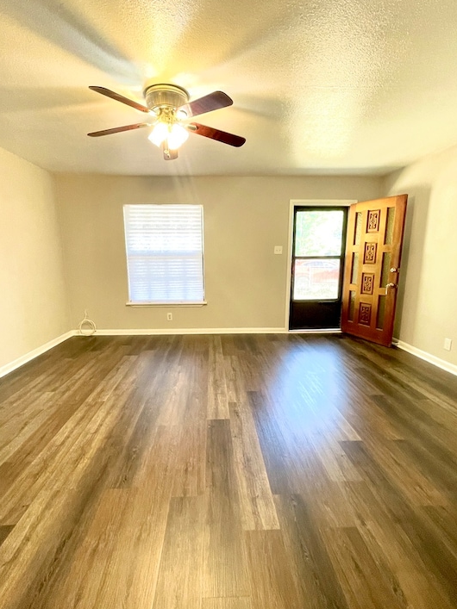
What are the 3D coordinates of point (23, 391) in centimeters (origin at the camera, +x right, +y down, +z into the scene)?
(-203, 87, 261)

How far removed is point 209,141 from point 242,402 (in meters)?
2.67

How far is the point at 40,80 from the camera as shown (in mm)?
1870

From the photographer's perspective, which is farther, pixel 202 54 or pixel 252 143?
pixel 252 143

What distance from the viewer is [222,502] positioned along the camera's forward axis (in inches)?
55.9

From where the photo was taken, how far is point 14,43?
5.11ft

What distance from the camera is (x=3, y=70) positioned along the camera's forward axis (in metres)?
1.76

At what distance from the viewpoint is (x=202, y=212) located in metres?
4.32

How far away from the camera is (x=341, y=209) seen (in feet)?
15.2

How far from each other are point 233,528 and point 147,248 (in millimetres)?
3909

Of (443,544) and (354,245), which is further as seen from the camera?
(354,245)

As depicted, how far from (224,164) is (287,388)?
2.96m

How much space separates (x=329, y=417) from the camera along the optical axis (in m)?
2.23

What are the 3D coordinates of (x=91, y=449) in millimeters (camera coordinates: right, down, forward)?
(-945, 1005, 1817)

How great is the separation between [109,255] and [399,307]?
4480mm

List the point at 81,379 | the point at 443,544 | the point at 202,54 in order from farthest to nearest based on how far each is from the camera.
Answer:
the point at 81,379 → the point at 202,54 → the point at 443,544

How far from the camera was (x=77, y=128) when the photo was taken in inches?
102

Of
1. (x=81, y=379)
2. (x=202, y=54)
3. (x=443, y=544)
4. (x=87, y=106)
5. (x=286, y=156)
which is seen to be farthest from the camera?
(x=286, y=156)

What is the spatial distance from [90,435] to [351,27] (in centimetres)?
301

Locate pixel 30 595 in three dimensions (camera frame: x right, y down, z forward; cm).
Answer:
(-77, 114, 99)

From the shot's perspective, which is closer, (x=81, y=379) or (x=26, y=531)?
(x=26, y=531)

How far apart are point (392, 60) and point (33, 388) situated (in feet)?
12.9

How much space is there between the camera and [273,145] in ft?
10.2
